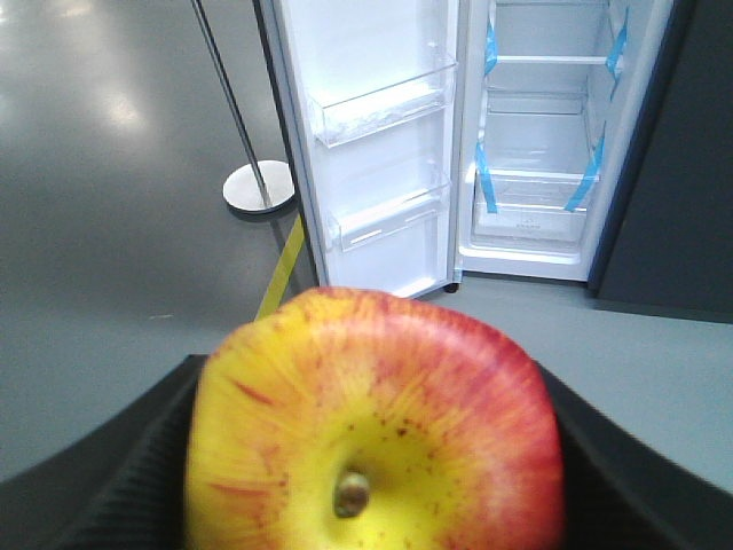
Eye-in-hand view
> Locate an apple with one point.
(373, 411)
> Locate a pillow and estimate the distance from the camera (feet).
No pillow in this image
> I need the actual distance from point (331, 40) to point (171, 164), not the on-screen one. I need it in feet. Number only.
4.7
